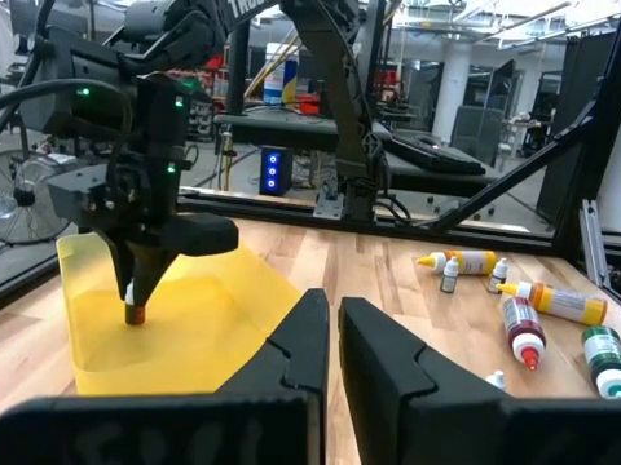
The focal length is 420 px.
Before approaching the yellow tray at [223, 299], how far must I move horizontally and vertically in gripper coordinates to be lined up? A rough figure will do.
0.11 m to the left, 0.19 m down
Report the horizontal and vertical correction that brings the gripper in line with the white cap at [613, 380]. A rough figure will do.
0.28 m to the right, 0.21 m down
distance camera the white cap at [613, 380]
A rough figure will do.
0.39 m
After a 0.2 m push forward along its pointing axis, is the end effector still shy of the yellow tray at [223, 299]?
yes
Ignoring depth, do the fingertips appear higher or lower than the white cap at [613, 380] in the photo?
higher
